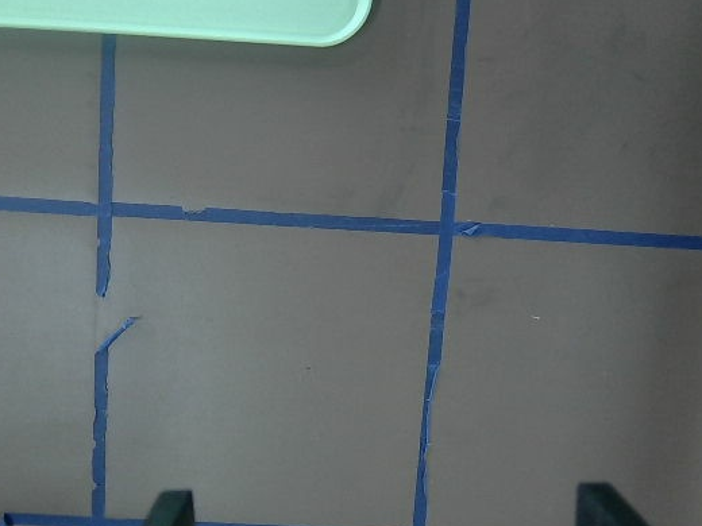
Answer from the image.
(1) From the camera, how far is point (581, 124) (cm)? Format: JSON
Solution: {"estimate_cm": 45.0}
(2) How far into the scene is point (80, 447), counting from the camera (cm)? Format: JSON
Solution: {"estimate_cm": 46.1}
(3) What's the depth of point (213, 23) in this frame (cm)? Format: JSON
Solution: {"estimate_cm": 42.9}
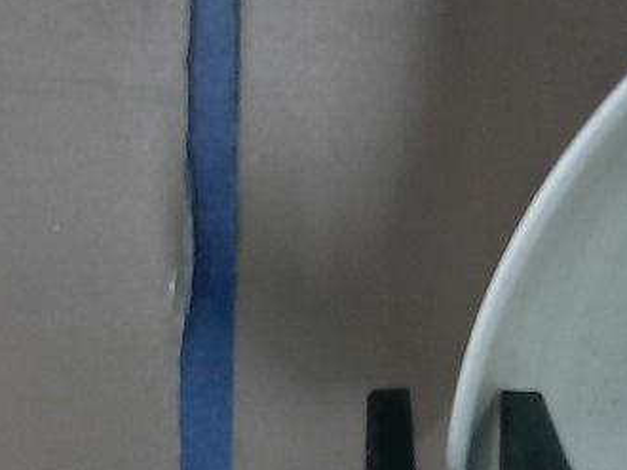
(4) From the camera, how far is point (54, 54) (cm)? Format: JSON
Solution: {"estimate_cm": 15.5}
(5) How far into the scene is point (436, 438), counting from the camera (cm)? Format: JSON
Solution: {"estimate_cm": 17.7}
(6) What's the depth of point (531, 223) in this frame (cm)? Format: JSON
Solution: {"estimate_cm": 15.2}
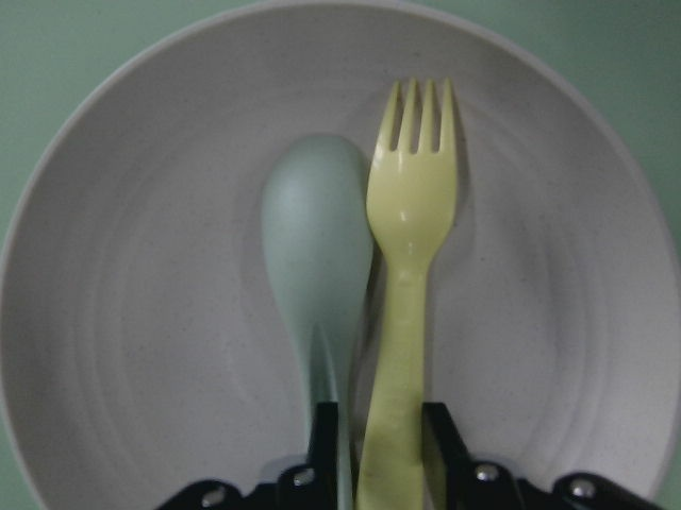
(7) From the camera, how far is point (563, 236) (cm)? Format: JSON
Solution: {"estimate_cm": 15.0}
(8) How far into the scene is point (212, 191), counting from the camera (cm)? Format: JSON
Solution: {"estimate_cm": 16.0}
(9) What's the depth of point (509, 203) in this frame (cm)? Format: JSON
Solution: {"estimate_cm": 15.3}
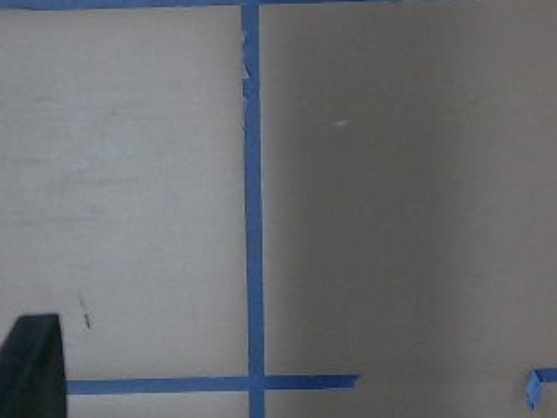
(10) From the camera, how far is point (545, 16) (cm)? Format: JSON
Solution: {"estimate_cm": 45.4}
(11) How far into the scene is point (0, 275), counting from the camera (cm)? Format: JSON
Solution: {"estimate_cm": 49.5}
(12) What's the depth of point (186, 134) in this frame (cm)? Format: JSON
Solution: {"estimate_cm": 47.0}
